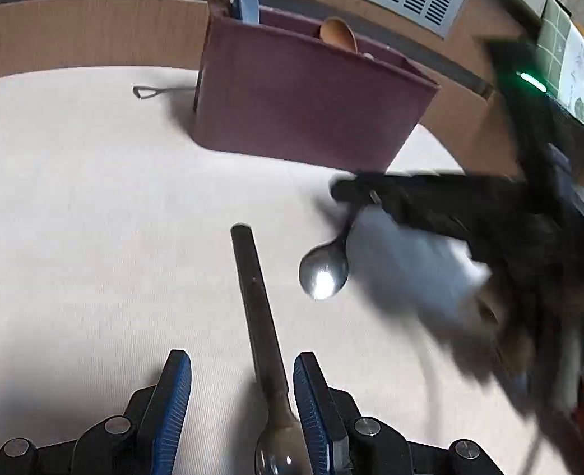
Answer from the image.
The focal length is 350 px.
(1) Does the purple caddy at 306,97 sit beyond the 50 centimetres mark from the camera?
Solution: No.
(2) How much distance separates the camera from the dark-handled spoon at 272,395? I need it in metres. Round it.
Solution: 0.14 metres.
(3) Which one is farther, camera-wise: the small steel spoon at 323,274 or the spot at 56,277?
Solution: The small steel spoon at 323,274.
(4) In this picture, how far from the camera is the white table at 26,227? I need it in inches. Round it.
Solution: 6 inches.
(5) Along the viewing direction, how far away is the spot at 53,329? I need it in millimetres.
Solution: 124 millimetres.
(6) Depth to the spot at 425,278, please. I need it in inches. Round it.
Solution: 9 inches.
